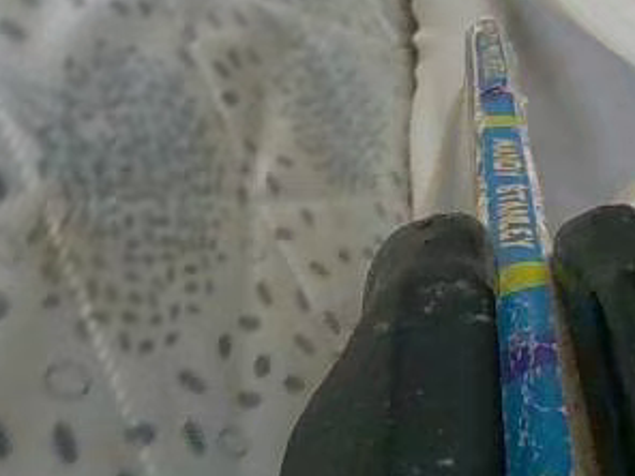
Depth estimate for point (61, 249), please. Seen from the camera, point (61, 249) lies at a depth of 21.0 cm.
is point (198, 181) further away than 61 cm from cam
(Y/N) N
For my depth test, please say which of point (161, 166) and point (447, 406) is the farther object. Between point (161, 166) and point (447, 406), the one lying at greater depth is point (161, 166).
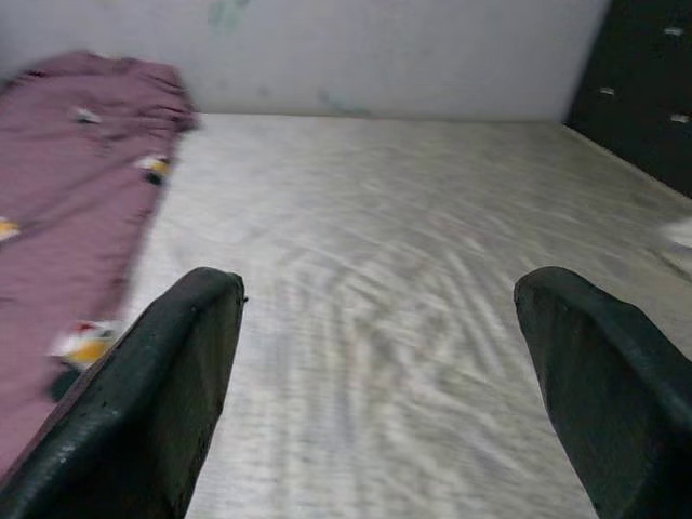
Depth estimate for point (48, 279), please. Seen from the camera, point (48, 279) lies at a depth of 61.9 cm.
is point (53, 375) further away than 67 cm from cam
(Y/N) N
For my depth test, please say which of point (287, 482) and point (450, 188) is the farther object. Between point (287, 482) and point (450, 188), the one lying at greater depth is point (450, 188).
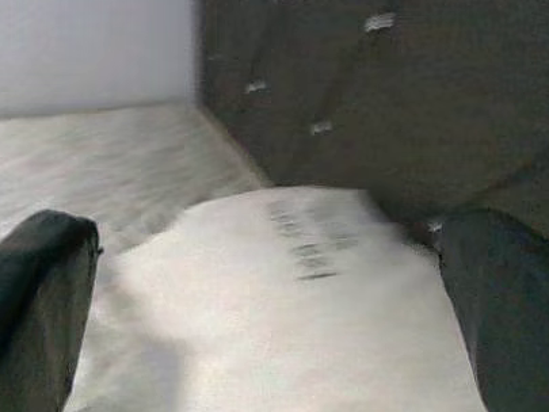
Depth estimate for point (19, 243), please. Seen from the camera, point (19, 243) lies at a depth of 7.8 cm.
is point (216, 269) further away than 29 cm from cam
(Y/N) Y
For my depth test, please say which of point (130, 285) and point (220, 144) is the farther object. Between point (130, 285) and point (220, 144), the one lying at greater depth is point (220, 144).
